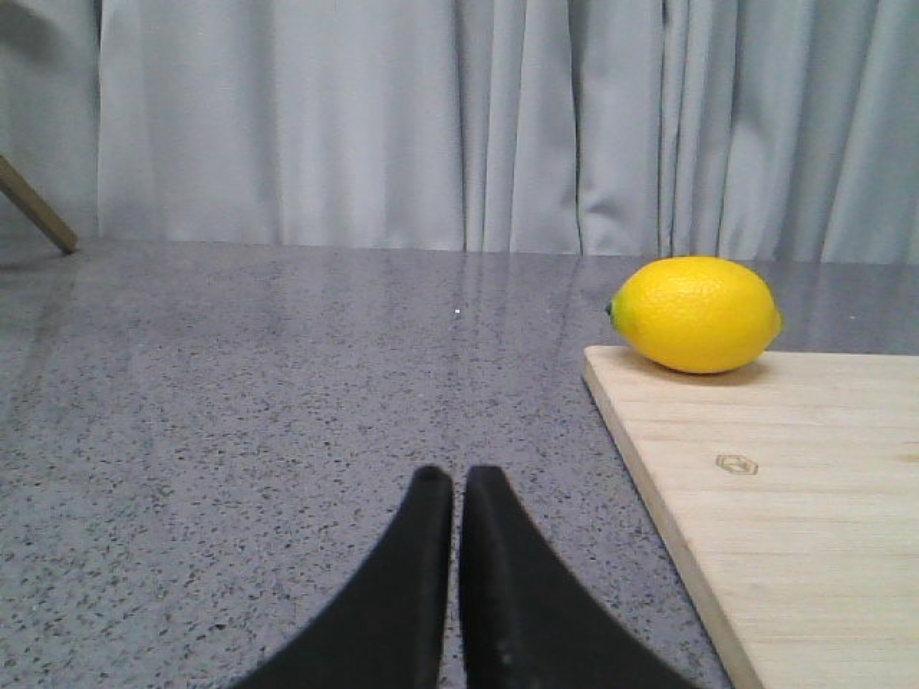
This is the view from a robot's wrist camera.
The width across the lemon located at (700, 315) works out to 3.5 in.
Between the board located at (773, 467) and the lemon located at (700, 315), the greater distance from the camera belongs to the lemon.
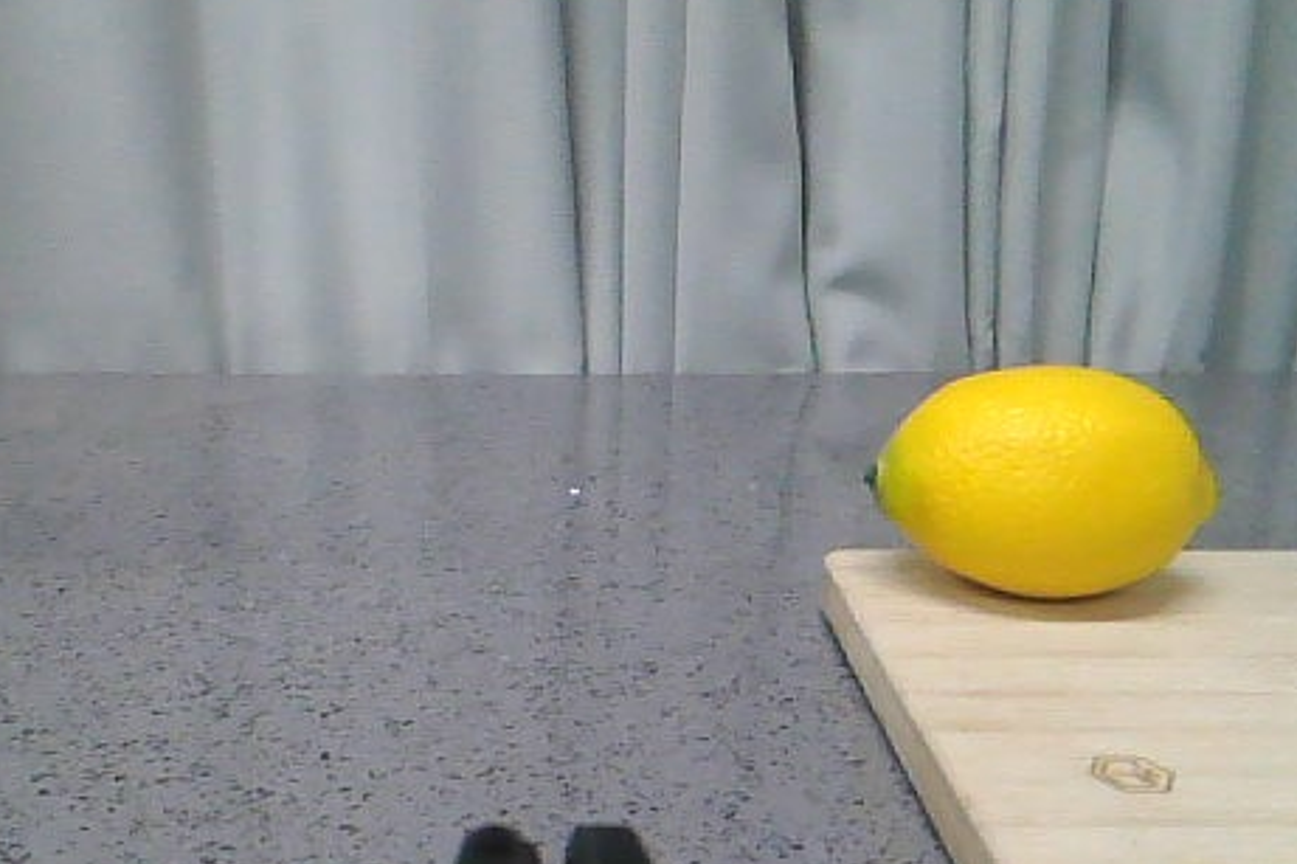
Between the lemon located at (1048, 477) and the board located at (1180, 772), the greater distance from the camera belongs to the lemon.
